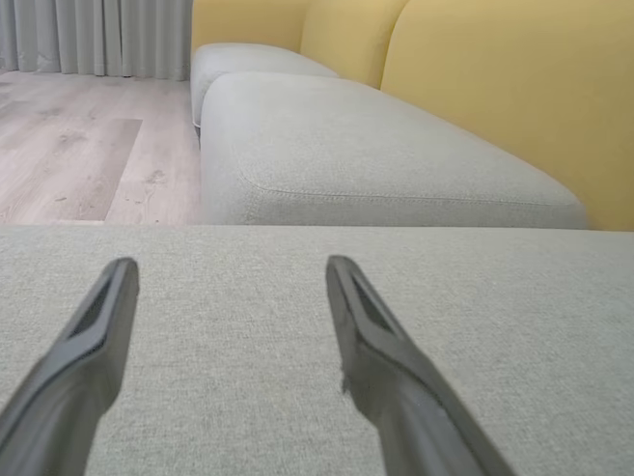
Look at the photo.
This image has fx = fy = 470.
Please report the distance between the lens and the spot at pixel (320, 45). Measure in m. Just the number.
2.35

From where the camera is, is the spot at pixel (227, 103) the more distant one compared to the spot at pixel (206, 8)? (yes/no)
No.

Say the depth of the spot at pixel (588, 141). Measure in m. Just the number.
0.87

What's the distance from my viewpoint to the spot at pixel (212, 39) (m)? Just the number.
2.80

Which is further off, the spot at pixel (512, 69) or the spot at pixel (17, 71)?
spot at pixel (17, 71)

